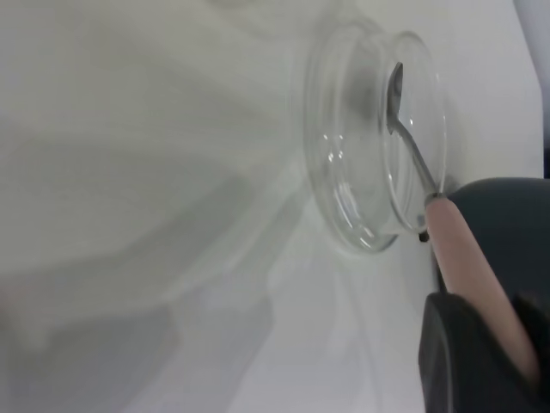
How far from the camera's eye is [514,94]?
0.562 m

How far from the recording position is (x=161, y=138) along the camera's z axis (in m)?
0.125

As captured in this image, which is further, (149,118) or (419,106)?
(419,106)

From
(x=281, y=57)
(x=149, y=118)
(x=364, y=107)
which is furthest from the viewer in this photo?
(x=364, y=107)

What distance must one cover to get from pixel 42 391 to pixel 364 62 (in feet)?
0.591

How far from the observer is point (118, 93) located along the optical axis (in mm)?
114

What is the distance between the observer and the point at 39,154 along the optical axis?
99 mm

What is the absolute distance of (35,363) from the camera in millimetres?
98

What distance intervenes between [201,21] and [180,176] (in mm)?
41

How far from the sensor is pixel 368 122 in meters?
0.230

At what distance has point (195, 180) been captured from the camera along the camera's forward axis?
13.5 centimetres

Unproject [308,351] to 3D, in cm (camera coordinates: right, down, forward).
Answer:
(0.9, 4.8, 18.2)

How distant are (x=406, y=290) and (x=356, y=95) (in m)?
0.105

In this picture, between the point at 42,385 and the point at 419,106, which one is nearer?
the point at 42,385

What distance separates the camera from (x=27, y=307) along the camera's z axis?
0.316 feet

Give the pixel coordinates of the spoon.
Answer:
(421, 163)

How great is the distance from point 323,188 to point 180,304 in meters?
0.081

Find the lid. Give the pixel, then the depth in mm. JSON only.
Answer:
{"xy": [369, 145], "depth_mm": 230}

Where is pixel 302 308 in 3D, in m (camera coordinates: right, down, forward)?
(0.008, 0.033, 0.180)
